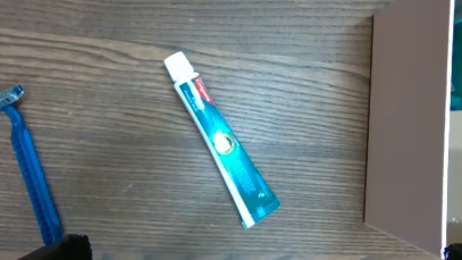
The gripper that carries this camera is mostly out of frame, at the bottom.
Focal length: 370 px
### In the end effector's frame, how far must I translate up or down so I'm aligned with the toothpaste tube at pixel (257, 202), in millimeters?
It's 109 mm down in the gripper's frame.

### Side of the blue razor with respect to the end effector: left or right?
The blue razor? left.

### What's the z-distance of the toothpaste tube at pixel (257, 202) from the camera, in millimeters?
290 mm from the camera.

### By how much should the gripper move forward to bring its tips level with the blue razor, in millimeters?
I'd say 159 mm.

